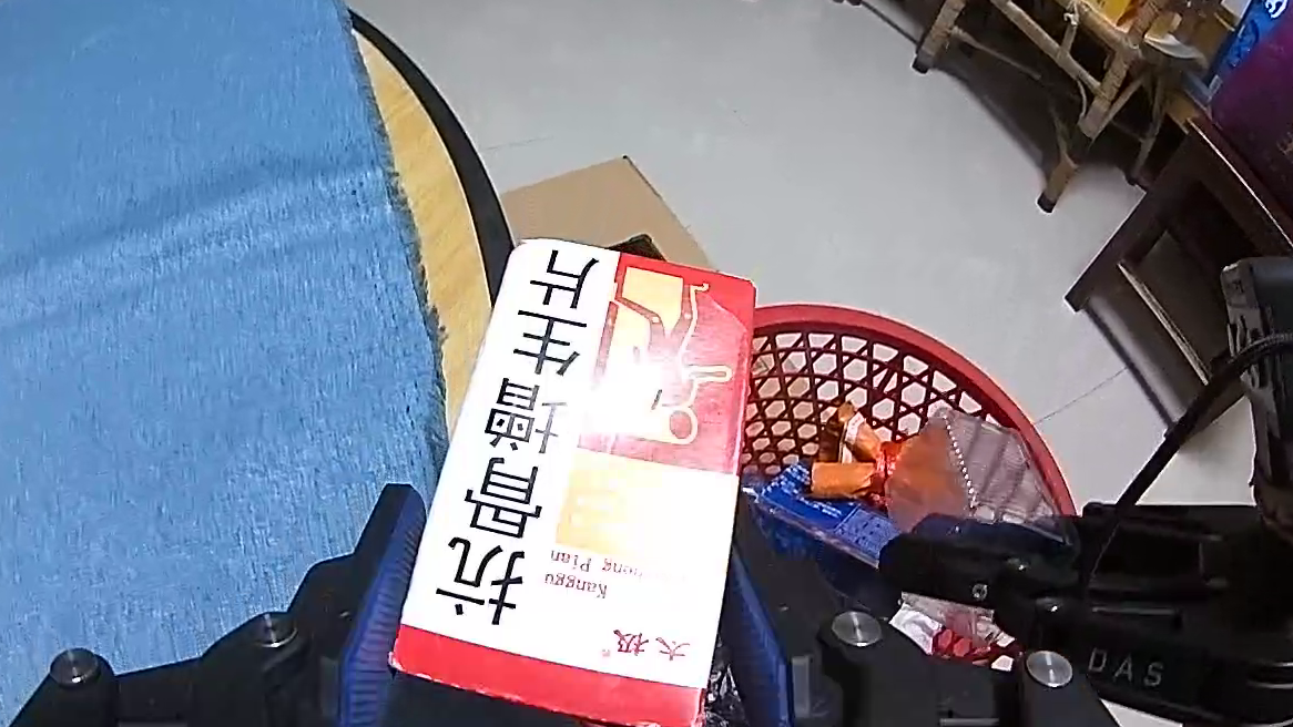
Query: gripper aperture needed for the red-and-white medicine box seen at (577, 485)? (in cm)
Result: around 4.6 cm
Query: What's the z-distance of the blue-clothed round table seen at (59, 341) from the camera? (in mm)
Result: around 210 mm
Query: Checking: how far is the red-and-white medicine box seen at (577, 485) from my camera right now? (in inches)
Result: around 4.0 in
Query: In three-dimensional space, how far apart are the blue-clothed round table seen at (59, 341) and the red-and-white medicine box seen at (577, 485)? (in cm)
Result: around 22.1 cm
